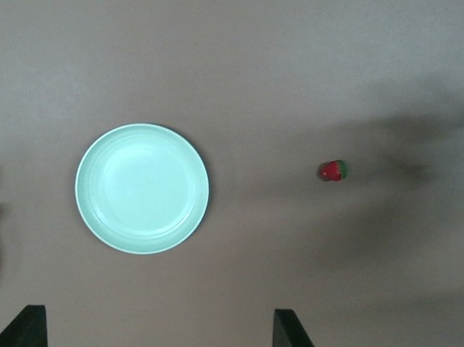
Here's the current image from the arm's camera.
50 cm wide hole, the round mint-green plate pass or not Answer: Yes.
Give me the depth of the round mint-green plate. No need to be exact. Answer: 60 cm.
